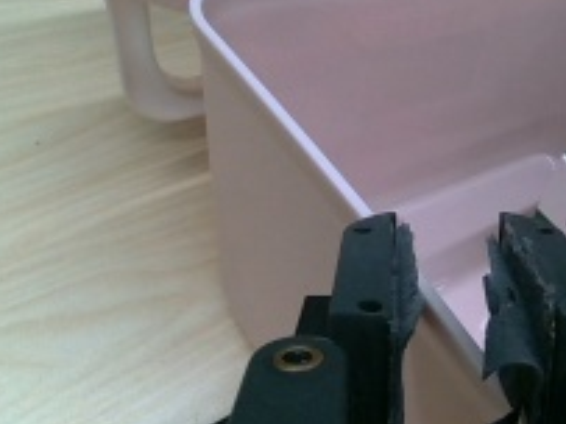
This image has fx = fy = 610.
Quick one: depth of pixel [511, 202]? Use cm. ~29.7 cm
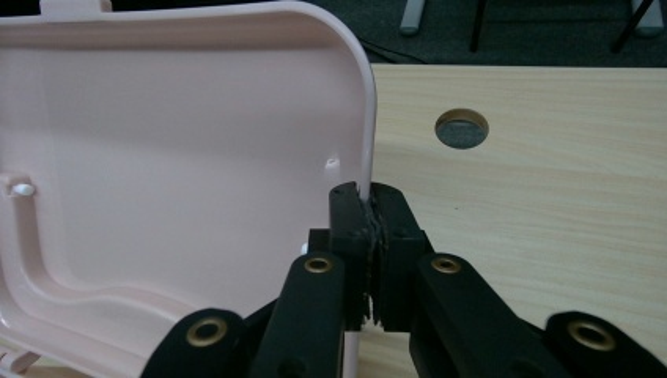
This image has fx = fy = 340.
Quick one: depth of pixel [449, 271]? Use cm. ~6.9 cm
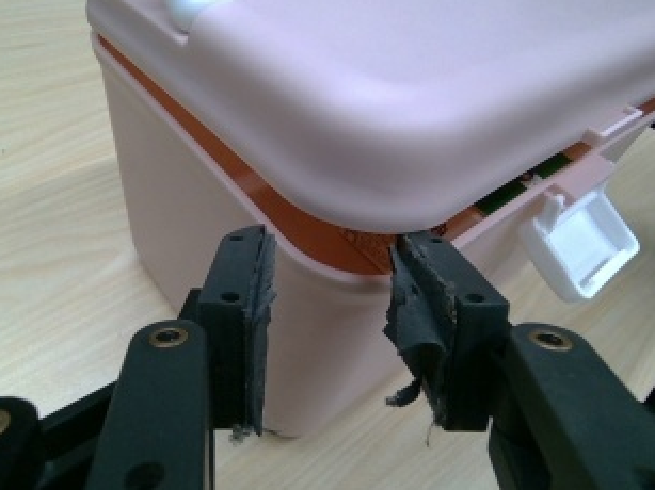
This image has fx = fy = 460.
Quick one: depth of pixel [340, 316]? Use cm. ~11.4 cm
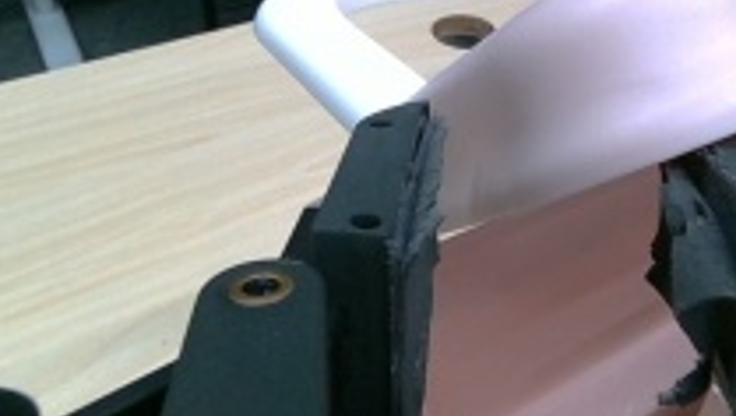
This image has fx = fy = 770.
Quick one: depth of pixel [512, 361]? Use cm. ~32.1 cm
